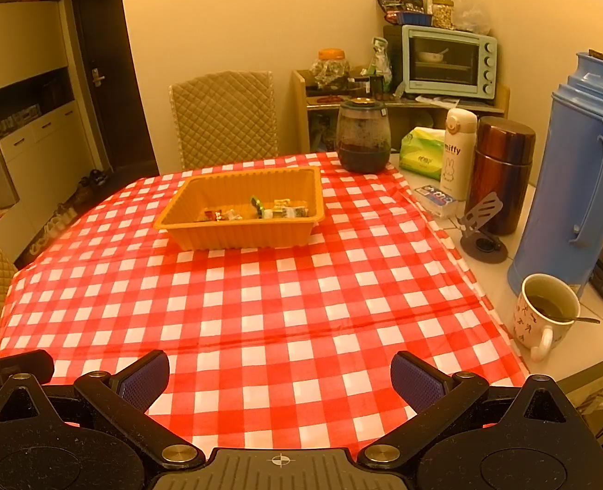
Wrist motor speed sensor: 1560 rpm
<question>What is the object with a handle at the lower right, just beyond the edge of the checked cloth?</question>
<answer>It is a patterned mug with a spoon or similar utensil in it.</answer>
<question>Measured from the camera, is the orange tray at 207,235 farther than the dark jar at 363,136?</question>
<answer>no</answer>
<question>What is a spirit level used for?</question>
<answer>A spirit level is used to check whether a surface is perfectly horizontal or vertical.</answer>
<question>the white bottle at 459,150 further than 130 centimetres from cam</question>
<answer>no</answer>
<question>Find the distance between the spot at pixel 417,459 and the camera.</question>
<answer>5.6 centimetres</answer>
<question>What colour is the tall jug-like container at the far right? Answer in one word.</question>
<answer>Blue</answer>
<question>i need the depth for the spot at pixel 553,427</question>
<answer>5.3 centimetres</answer>
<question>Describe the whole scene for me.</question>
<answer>A gripper with two open jaws faces a table covered with a checked cloth, on which there is a plastic tray holding a few small wrapped items. Bottles, a jar and a mug stand along the right side. Behind the table are a quilted chair, a shelf with a small oven on it, and a dark door.</answer>
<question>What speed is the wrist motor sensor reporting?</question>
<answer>1560 rpm</answer>
